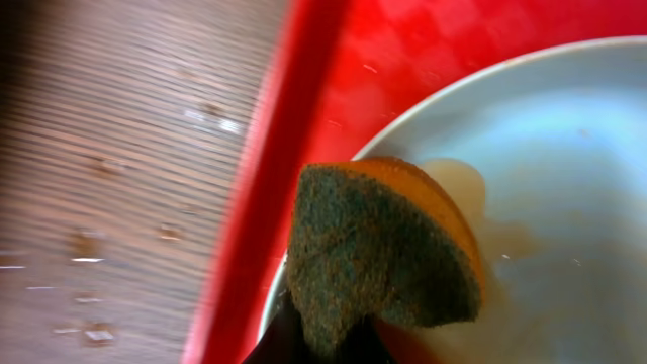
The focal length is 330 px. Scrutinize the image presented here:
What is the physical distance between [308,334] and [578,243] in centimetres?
8.2

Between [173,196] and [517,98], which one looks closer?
[517,98]

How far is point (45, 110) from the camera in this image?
0.113m

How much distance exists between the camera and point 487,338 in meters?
0.098

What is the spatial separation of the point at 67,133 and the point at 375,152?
106 millimetres

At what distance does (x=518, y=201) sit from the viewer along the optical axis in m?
0.094

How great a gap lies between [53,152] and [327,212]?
10.5cm

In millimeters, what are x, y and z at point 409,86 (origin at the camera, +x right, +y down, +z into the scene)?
(27, -30, 102)

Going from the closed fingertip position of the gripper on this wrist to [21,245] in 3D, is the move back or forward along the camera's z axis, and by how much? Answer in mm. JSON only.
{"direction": "forward", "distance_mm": 20}

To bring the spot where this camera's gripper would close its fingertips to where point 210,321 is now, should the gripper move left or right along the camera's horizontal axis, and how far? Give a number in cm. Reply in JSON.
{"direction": "left", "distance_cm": 3.7}

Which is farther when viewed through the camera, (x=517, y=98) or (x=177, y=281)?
(x=177, y=281)

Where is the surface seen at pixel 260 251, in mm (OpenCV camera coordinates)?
(-20, 22, 105)

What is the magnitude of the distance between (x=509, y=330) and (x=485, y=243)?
28 millimetres

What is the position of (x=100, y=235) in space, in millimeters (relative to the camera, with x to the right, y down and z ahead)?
(-78, 18, 113)

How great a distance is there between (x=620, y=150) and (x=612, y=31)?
37 mm

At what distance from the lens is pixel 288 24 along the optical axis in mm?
106

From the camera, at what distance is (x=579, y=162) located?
9.2 cm

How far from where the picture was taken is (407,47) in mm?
102

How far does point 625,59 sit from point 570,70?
0.013 metres

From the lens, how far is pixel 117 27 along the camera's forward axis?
4.35 inches

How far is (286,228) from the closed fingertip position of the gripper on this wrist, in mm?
25

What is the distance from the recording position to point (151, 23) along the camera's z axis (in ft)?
0.359

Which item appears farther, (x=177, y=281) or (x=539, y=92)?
(x=177, y=281)

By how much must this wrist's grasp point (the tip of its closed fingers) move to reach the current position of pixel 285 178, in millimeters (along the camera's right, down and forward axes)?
(-11, -35, 10)

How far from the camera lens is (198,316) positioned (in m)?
0.112
